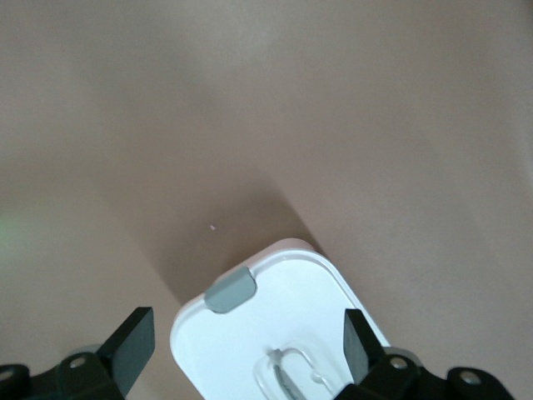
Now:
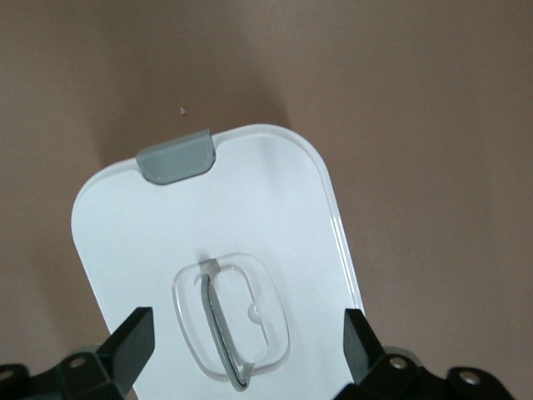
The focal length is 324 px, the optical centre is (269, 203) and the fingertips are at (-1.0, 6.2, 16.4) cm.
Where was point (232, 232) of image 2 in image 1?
[284, 328]
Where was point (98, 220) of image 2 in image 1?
[191, 347]
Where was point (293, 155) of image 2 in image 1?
[309, 268]
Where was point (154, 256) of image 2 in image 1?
[235, 359]
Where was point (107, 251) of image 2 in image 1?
[203, 365]
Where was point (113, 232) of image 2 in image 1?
[203, 352]
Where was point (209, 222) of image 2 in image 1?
[266, 326]
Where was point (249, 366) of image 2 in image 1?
out of view
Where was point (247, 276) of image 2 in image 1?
[303, 352]
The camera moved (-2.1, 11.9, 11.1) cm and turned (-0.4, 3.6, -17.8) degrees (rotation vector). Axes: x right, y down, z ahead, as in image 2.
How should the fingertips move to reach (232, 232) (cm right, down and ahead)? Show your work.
Same point in image 1: (284, 328)
Lens distortion: small
Without the rotation = (284, 328) rotated by (0.4, -3.6, 17.8) degrees = (225, 321)
Disparity in y = 321 - 232 = 89 px
Pixels from centre = 321 - 203 = 118 px
Depth = (focal length * move down - pixels from centre * move ahead) / disparity = (324 * 11.9 - 118 * 11.1) / 89 = (3855.6 - 1309.8) / 89 = 2545.8 / 89 = 28.6 cm
Right of the camera = (x - centre x) * depth / focal length = (232 - 269) * 28.6 / 324 = -3.3 cm
Down from the camera = (y - centre y) * depth / focal length = (232 - 203) * 28.6 / 324 = 2.6 cm
Offset = (right, down, depth) - fingertips = (-3.3, 2.6, 28.6) - (-1.0, 6.2, 16.4) = (-2.3, -3.6, 12.2) cm
If I closed now, would that point be between the fingertips? no
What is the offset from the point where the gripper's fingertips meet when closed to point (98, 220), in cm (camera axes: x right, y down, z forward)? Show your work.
Same point in image 1: (191, 347)
Lens distortion: small
Without the rotation = (191, 347) rotated by (0.4, -3.6, 17.8) degrees = (129, 313)
Disparity in y = 313 - 220 = 93 px
Pixels from centre = 313 - 203 = 110 px
Depth = (focal length * move down - pixels from centre * move ahead) / disparity = (324 * 11.9 - 110 * 11.1) / 93 = (3855.6 - 1221) / 93 = 2634.6 / 93 = 28.3 cm
Right of the camera = (x - centre x) * depth / focal length = (98 - 269) * 28.3 / 324 = -14.9 cm
Down from the camera = (y - centre y) * depth / focal length = (220 - 203) * 28.3 / 324 = 1.5 cm
Offset = (right, down, depth) - fingertips = (-14.9, 1.5, 28.3) - (-1.0, 6.2, 16.4) = (-13.9, -4.7, 11.9) cm
If I closed now, would that point be between the fingertips? no
